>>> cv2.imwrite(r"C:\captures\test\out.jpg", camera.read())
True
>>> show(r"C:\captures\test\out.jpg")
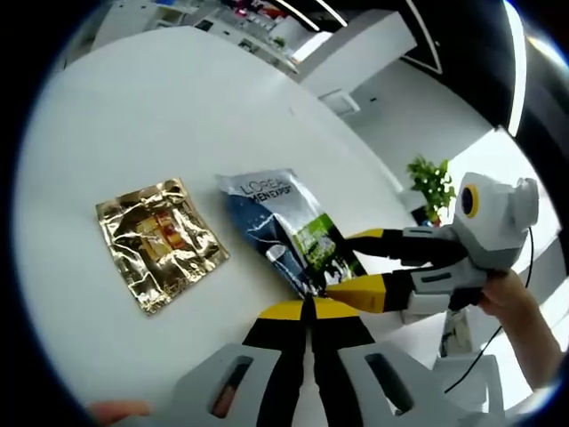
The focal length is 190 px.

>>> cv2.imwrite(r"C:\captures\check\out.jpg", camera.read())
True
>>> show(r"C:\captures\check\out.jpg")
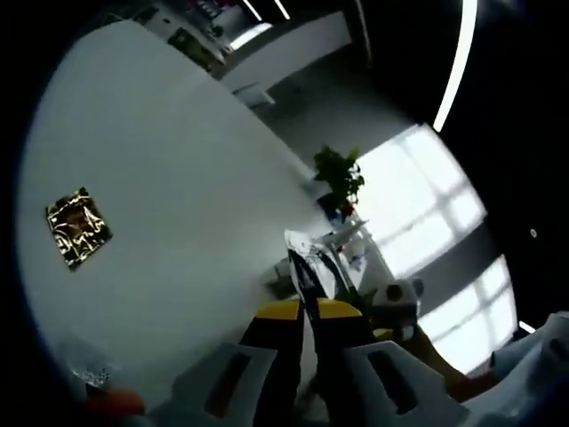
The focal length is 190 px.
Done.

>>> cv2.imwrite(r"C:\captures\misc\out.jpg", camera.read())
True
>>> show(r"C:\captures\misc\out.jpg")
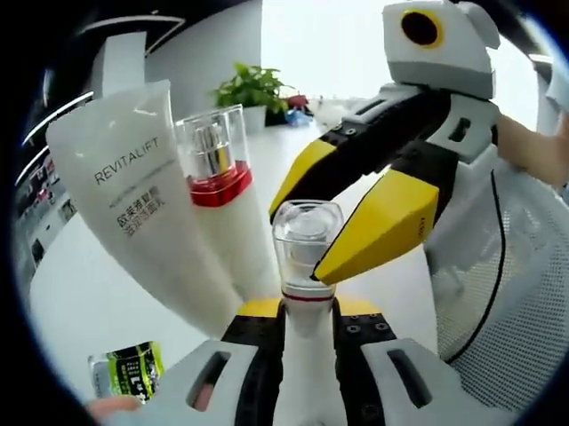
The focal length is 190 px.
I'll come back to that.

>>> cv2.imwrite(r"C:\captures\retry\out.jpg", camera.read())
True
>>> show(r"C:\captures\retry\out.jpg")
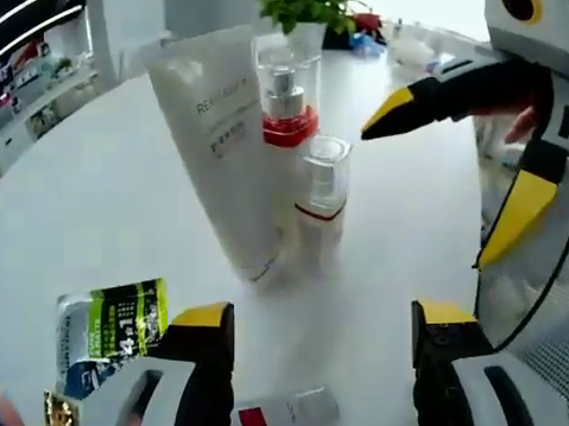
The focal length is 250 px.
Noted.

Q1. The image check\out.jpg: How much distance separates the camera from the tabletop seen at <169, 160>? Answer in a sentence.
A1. The depth of the tabletop seen at <169, 160> is 22.6cm.

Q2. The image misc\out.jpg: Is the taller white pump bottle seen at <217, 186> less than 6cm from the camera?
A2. no

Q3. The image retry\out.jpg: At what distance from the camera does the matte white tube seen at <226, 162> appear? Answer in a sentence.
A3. The matte white tube seen at <226, 162> sits 10.9cm from the camera.

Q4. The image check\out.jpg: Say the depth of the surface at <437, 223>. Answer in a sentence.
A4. The surface at <437, 223> is at a depth of 210.2cm.

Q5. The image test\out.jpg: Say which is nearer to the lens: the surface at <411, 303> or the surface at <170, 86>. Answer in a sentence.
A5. Out of the surface at <411, 303> and the surface at <170, 86>, closest to the camera is the surface at <411, 303>.

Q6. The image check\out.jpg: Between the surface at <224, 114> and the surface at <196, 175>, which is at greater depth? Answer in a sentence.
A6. Of the two, the surface at <224, 114> and the surface at <196, 175>, the farther is the surface at <224, 114>.

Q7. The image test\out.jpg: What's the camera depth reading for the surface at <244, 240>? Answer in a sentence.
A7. The surface at <244, 240> appears at a camera distance of 12.2cm.

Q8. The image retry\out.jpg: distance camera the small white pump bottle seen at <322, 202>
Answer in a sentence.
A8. Along the camera's viewing axis, the small white pump bottle seen at <322, 202> is 14.6cm out.

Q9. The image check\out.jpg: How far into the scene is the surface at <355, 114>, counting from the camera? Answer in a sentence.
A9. The depth of the surface at <355, 114> is 255.8cm.

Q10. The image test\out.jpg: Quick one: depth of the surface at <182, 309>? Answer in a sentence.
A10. The range from the camera to the surface at <182, 309> is 7.1cm.

